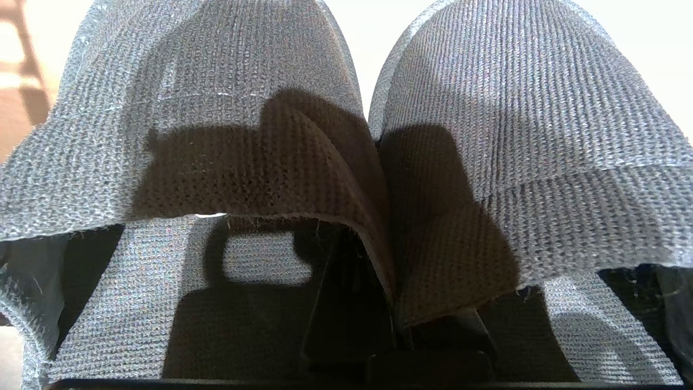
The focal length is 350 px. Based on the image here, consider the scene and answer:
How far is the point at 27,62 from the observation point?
41.0 centimetres

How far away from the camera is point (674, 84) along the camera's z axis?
1.352ft
